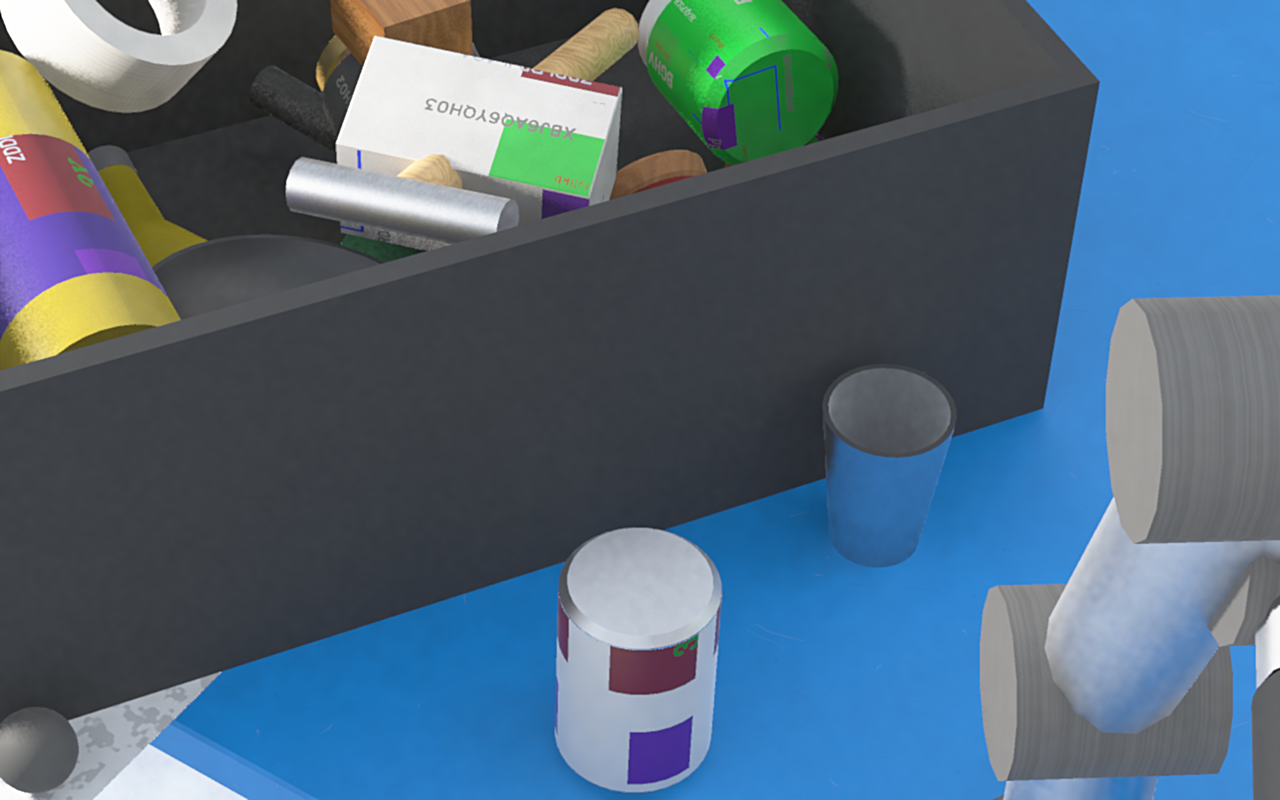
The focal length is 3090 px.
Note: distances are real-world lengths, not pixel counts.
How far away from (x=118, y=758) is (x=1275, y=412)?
0.66 meters

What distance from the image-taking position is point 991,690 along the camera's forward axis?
1.29 metres

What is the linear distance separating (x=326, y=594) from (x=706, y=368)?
8.41 inches

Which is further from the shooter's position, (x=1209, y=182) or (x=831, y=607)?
(x=1209, y=182)

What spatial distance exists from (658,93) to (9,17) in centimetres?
42.3

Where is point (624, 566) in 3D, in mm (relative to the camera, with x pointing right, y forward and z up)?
(-7, 1399, -75)

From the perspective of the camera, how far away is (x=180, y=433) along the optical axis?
1.37 m

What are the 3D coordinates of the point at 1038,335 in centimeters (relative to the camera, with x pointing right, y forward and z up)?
(20.6, 159.8, 3.3)

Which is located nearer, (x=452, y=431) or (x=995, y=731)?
(x=995, y=731)

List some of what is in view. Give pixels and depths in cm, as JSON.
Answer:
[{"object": "cup", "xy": [880, 483], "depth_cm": 150.2}, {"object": "hammer", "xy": [432, 177], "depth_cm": 147.9}]

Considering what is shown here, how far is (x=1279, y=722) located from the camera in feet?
3.42

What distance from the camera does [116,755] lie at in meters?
1.45

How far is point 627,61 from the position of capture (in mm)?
1839

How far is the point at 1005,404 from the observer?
1.62m

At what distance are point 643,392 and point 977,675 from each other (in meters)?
0.21

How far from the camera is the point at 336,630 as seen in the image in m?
1.51

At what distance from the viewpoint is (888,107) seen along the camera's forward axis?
66.27 inches

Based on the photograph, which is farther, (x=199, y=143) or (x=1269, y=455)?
(x=199, y=143)
